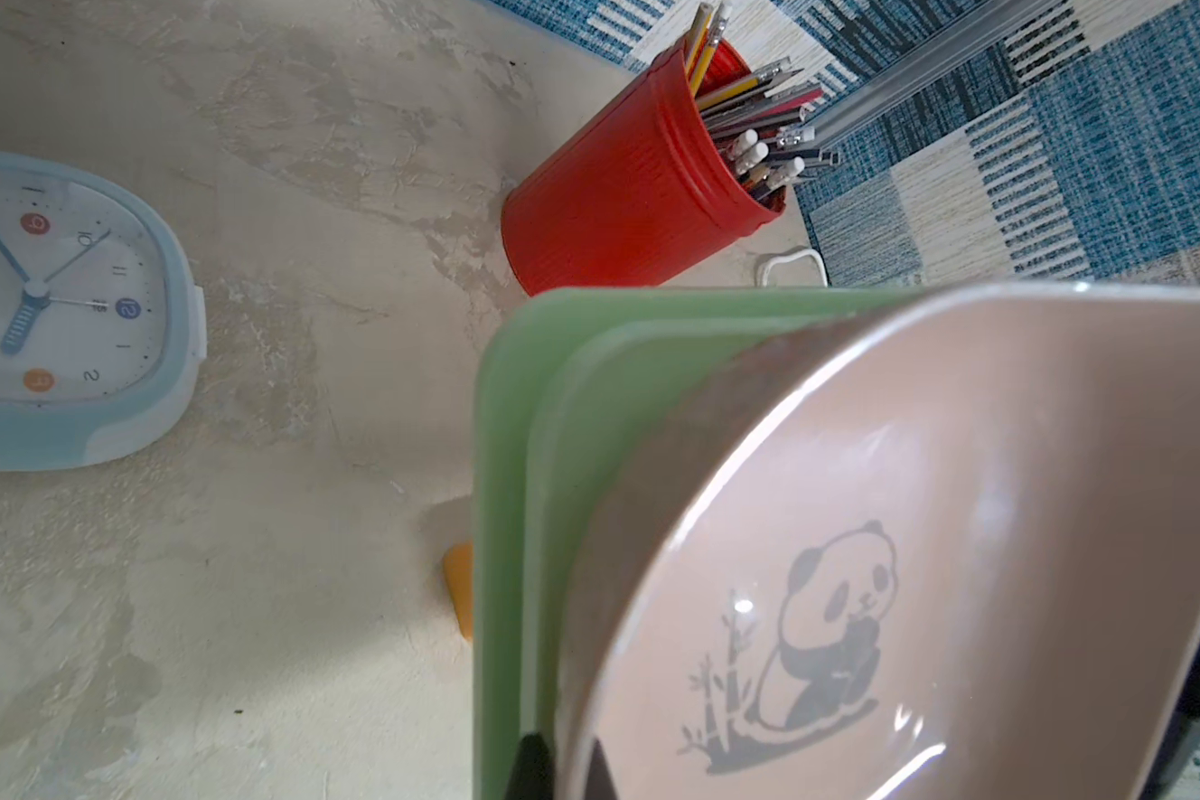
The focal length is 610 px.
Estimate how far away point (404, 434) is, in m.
0.313
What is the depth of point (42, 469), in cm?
19.8
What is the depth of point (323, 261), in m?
0.310
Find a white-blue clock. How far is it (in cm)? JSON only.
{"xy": [8, 295], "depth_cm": 19.7}
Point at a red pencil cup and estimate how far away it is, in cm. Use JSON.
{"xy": [634, 201], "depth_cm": 34.4}
